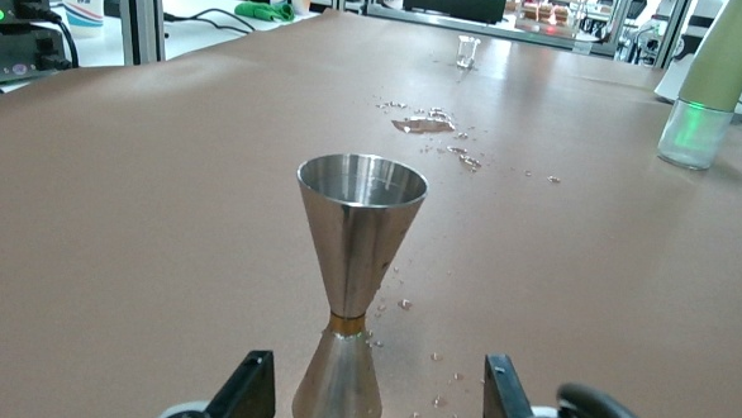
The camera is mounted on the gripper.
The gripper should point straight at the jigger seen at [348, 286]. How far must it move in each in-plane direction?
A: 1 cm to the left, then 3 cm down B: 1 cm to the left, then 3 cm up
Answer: B
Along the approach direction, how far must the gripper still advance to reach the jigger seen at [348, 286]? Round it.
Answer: 2 cm.
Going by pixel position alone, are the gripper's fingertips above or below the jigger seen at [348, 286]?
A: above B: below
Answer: B
